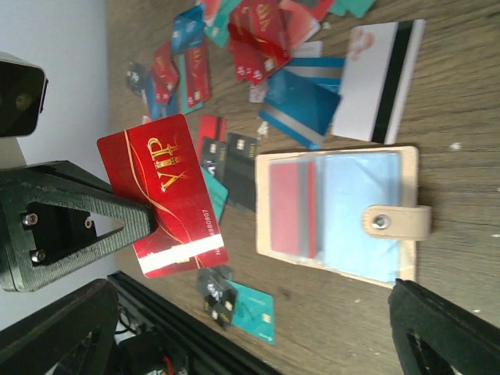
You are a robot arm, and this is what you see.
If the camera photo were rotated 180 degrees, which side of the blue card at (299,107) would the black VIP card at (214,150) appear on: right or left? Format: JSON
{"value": "right"}
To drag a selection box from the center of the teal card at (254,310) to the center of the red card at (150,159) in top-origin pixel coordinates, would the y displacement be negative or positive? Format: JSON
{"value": "negative"}
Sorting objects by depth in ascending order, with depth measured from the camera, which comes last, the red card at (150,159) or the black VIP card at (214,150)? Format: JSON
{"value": "the black VIP card"}
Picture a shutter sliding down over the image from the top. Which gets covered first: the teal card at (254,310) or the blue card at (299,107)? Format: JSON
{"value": "the blue card"}
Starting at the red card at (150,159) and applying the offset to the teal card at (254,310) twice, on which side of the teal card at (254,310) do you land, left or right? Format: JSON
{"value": "right"}
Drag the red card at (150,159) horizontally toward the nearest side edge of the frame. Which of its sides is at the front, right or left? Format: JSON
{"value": "left"}
